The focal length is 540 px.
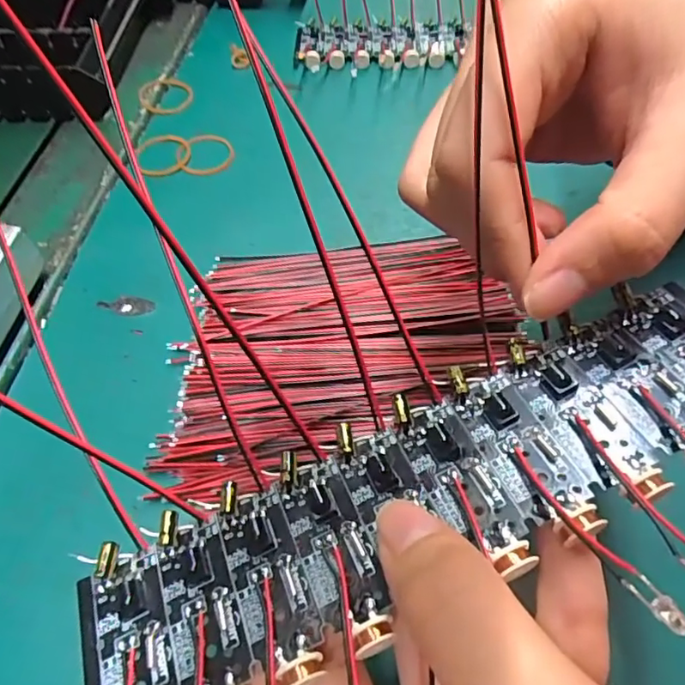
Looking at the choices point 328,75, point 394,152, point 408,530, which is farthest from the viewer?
point 328,75

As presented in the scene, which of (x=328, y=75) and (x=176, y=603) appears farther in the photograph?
(x=328, y=75)

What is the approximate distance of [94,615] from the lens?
0.400 ft

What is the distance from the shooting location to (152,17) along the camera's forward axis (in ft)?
1.207

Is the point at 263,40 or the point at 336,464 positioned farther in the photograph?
the point at 263,40

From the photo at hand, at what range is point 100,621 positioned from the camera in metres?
0.121

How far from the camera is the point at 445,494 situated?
12.1 centimetres

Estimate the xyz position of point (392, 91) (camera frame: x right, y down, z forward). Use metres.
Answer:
(0.031, -0.156, 0.335)

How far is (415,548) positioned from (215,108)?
299 millimetres

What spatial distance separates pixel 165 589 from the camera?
0.400 feet

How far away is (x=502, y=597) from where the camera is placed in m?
0.088

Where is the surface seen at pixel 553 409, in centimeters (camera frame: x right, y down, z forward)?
(5.0, 1.6, 12.7)

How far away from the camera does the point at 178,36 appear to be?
367 millimetres

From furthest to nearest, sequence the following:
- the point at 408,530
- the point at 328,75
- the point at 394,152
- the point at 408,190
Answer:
the point at 328,75, the point at 394,152, the point at 408,190, the point at 408,530

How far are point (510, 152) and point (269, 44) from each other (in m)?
0.293

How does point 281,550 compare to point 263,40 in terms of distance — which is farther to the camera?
point 263,40

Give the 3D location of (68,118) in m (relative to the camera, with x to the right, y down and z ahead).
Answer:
(-0.163, -0.134, 0.322)

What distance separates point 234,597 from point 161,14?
0.390m

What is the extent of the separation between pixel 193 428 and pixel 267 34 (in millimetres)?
283

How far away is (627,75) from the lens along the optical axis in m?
0.122

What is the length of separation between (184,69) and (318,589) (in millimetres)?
341

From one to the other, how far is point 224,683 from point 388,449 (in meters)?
0.059

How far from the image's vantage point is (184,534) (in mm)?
129
